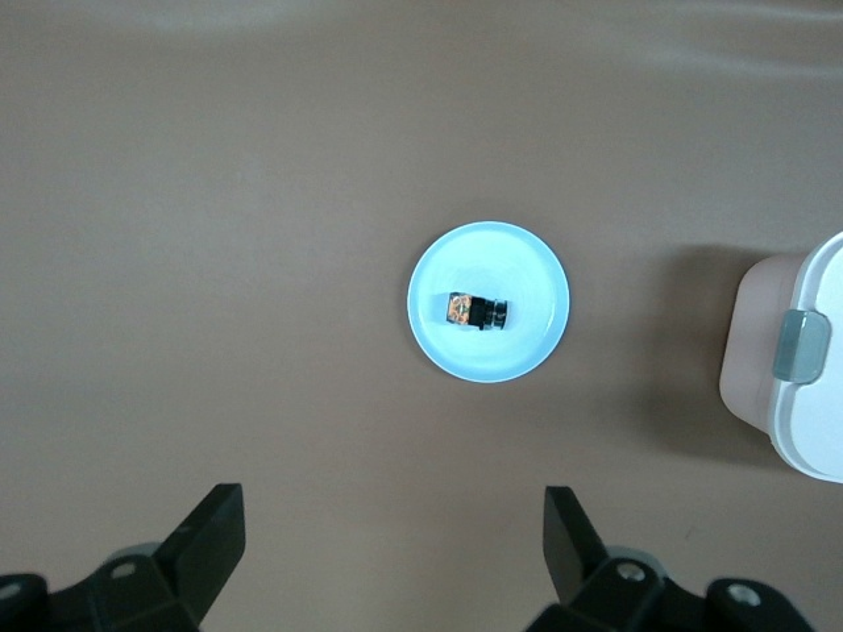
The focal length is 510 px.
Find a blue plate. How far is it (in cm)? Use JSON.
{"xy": [490, 260], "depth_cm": 59.9}
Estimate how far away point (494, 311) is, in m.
0.575
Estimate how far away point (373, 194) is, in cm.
59.6
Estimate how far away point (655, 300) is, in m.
0.606
